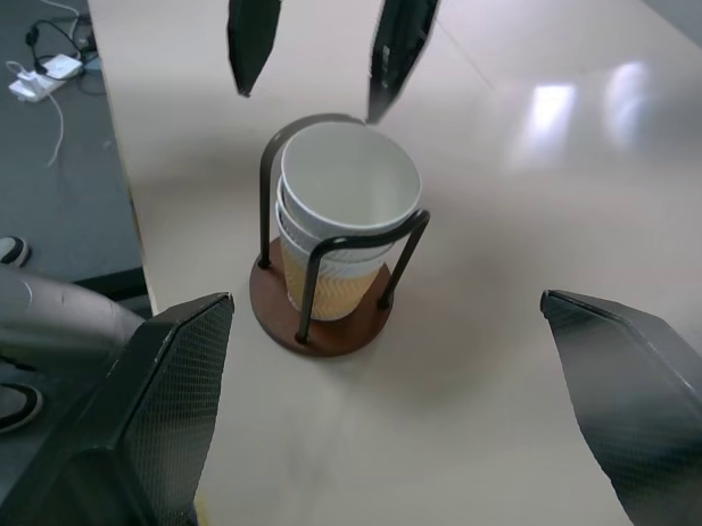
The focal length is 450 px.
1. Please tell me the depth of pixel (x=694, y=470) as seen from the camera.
Close to 2.4 inches.
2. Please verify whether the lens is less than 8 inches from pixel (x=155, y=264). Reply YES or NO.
NO
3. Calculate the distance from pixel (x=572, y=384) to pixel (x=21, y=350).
Looks like 19.5 inches.
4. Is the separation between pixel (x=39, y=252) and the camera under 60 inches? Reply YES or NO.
YES
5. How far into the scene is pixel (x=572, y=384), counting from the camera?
Close to 3.6 inches.
